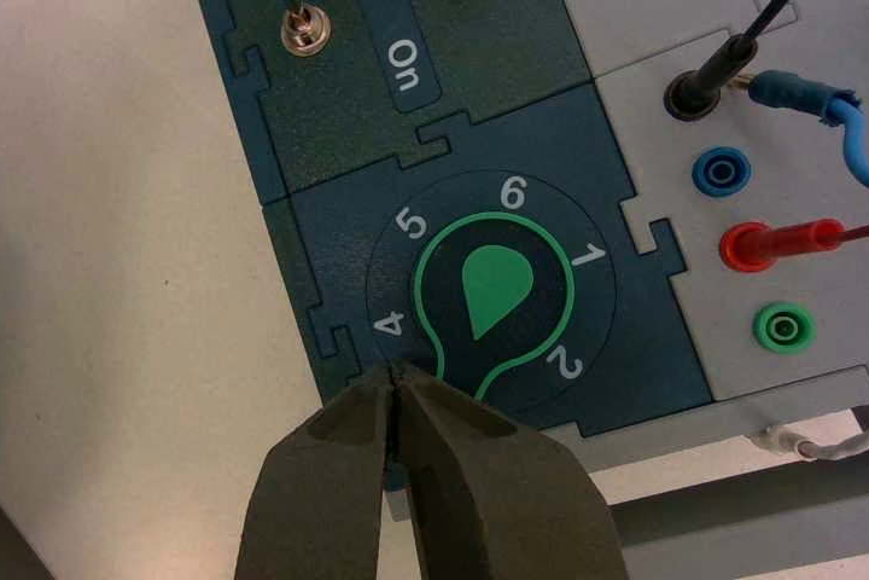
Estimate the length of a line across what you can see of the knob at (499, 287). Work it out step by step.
Actual size ≈ 4.2 cm
Opposite edges: (429, 337), (560, 245)
Apparent size = sqrt((560 - 429)^2 + (337 - 245)^2) = 160 px
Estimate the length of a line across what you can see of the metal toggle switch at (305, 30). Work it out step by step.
Actual size ≈ 1.6 cm
Opposite edges: (281, 30), (331, 30)
Apparent size = 331 - 281 = 50 px
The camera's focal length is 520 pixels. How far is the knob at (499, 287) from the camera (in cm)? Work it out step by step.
Depth = focal length * actual size / apparent size = 520 * 4.2 / 160 = 13.7 cm
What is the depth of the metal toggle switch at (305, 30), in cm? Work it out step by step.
Depth = focal length * actual size / apparent size = 520 * 1.6 / 50 = 16.6 cm
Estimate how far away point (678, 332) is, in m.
0.143
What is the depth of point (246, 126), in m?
0.171
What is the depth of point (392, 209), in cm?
16.0
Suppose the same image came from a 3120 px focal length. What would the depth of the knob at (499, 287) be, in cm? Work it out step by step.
Depth = focal length * actual size / apparent size = 3120 * 4.2 / 160 = 81.9 cm
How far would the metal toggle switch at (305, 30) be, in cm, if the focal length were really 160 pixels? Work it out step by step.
Depth = focal length * actual size / apparent size = 160 * 1.6 / 50 = 5.1 cm
